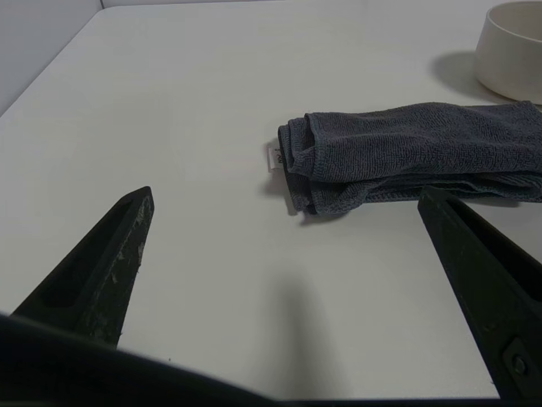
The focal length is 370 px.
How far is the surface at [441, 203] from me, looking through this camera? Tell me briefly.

Depth: 0.120 m.

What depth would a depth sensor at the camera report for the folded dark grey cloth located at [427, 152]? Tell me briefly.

Depth: 0.261 m.

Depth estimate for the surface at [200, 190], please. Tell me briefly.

Maybe 0.305 m.

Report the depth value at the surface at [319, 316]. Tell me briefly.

Somewhere near 0.228 m.

